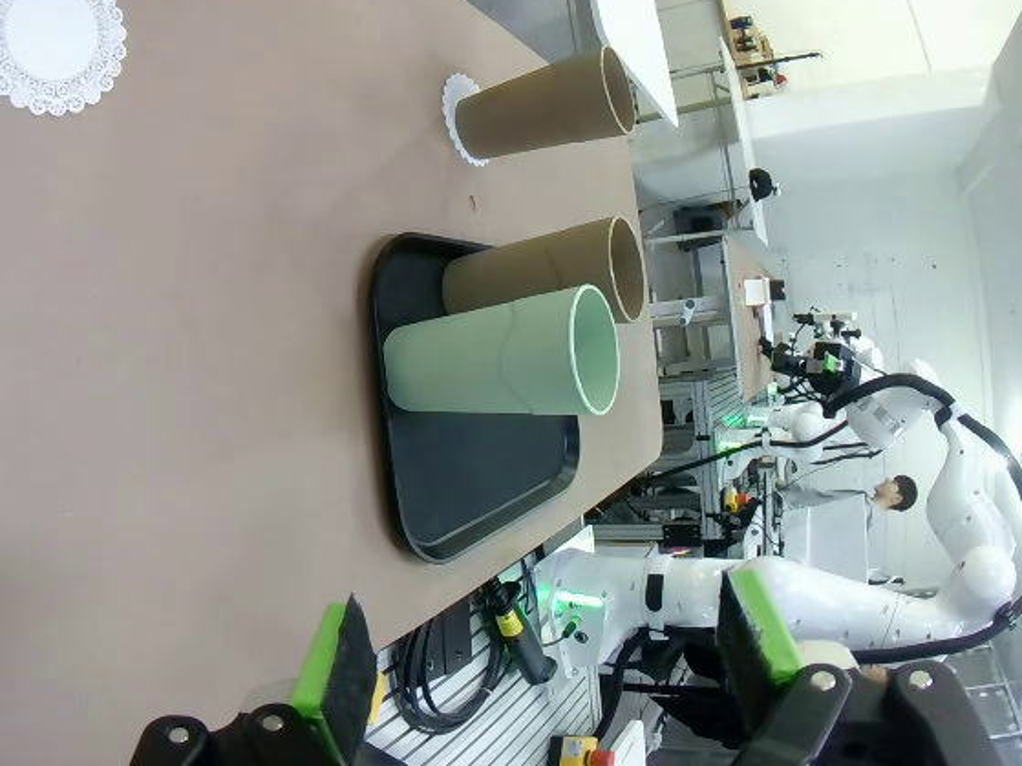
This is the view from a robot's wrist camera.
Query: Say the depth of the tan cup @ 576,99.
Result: 0.54 m.
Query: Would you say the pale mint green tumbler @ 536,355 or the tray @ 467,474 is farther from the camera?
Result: The tray.
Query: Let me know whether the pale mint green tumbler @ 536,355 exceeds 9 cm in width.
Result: No.
